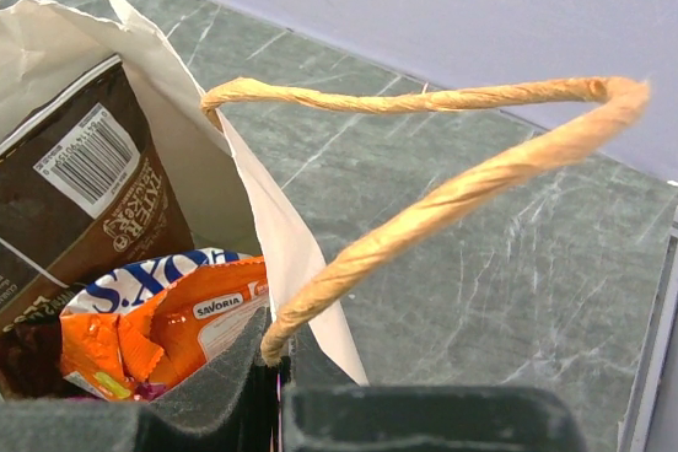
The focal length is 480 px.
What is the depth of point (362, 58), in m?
0.572
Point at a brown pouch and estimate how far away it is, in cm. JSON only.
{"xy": [33, 227], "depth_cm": 21.1}
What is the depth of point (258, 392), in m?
0.086
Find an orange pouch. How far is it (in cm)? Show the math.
Pixel: (162, 326)
Opposite edges: (62, 369), (262, 305)
Size in pixels = sqrt((262 - 62)^2 + (369 - 305)^2) = 210 px
True size: about 9.4 cm
Distance = focal length * true size / size in pixels = 480 * 9.4 / 210 = 21.5 cm
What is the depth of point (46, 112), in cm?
19.9
